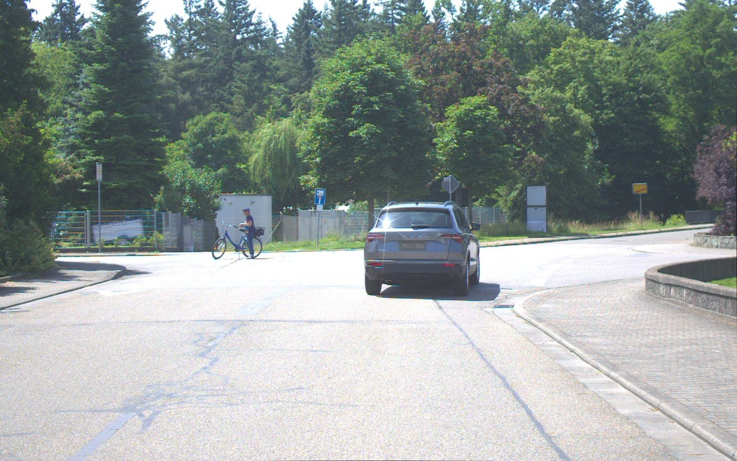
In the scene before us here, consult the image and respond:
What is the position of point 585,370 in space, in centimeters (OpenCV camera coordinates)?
(211, 138, 1264)

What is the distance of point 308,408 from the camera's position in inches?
397

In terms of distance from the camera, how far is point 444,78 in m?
71.3

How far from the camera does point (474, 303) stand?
2100 centimetres

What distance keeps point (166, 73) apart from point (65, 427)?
50089 millimetres

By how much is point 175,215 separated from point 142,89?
6.26 metres

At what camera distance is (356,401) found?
10.4 meters

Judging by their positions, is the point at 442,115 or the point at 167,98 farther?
the point at 442,115

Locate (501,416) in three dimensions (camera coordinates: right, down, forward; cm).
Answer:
(99, 139, 965)

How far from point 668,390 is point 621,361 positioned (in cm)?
205

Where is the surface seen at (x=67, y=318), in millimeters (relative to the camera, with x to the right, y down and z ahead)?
(-4232, 1305, 18655)

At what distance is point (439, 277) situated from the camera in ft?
71.2

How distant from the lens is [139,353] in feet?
45.8

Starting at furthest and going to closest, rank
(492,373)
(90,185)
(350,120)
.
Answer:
(350,120) > (90,185) > (492,373)

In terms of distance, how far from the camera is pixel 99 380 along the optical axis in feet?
39.0

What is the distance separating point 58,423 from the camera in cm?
940

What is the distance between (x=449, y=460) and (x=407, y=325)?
9019 mm

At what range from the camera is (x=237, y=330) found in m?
16.2

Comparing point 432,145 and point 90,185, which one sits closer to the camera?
point 90,185

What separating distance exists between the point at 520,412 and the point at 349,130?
5085 cm

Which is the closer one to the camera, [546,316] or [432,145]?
[546,316]

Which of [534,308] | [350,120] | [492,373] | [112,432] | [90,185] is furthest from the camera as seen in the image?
[350,120]

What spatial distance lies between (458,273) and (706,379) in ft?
33.8
